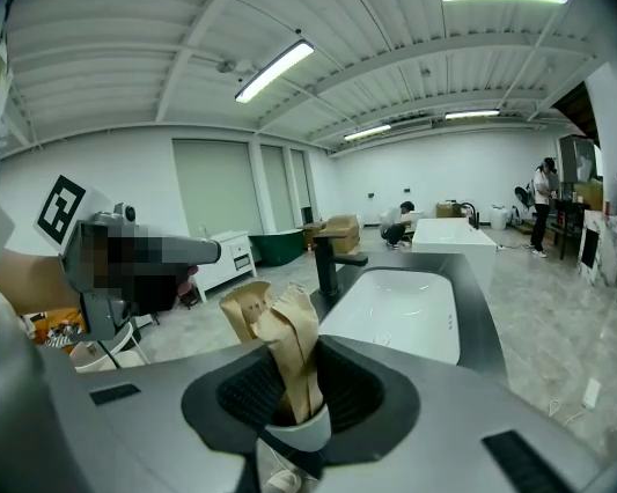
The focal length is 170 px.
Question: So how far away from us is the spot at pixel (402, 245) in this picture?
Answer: Looks like 341.6cm.

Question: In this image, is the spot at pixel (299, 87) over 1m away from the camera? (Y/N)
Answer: Y

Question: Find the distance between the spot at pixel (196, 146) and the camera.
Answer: Depth: 265.0cm.

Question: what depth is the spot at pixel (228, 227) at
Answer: The camera is 334.7cm from the spot at pixel (228, 227).

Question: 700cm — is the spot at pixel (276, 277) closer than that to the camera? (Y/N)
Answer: Y

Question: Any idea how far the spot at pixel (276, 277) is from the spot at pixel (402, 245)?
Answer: It comes to 262.8cm.

